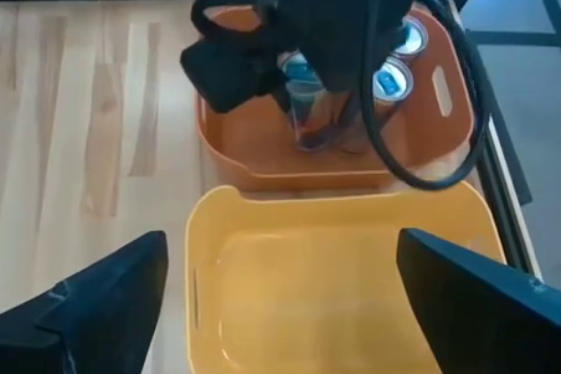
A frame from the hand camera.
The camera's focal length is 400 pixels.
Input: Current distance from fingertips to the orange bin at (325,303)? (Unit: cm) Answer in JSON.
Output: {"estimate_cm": 35.2}
